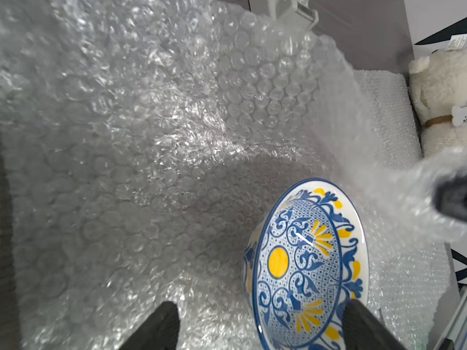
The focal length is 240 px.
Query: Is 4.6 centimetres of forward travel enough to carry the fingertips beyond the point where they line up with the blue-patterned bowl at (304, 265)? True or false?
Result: false
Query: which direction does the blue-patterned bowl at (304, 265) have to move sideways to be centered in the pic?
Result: left
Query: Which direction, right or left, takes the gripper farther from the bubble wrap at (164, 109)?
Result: right
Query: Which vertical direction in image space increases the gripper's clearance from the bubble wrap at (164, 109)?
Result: down
